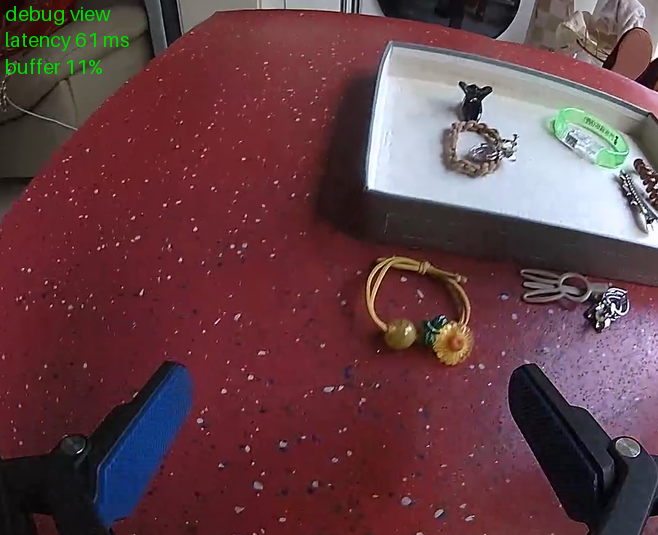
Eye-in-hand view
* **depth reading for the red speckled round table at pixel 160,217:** 0.21 meters
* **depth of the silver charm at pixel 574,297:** 0.17 meters
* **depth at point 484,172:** 0.23 meters
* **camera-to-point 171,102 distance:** 0.30 meters
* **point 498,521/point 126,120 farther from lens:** point 126,120
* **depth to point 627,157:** 0.26 meters
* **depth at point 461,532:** 0.12 meters
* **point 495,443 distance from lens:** 0.14 meters
